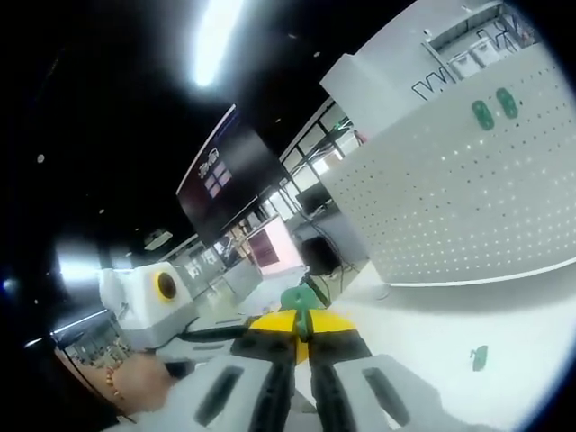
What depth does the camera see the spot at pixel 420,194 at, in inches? Approximately 11.6 inches.
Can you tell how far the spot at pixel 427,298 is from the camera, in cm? The spot at pixel 427,298 sits about 34.8 centimetres away.
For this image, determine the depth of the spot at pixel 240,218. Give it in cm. Roughly 72.0 centimetres from the viewpoint.
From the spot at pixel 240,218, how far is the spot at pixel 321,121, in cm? ~394.4 centimetres
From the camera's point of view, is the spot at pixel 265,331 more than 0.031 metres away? yes
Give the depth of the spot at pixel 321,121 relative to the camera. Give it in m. Roughly 3.877 metres from the viewpoint.
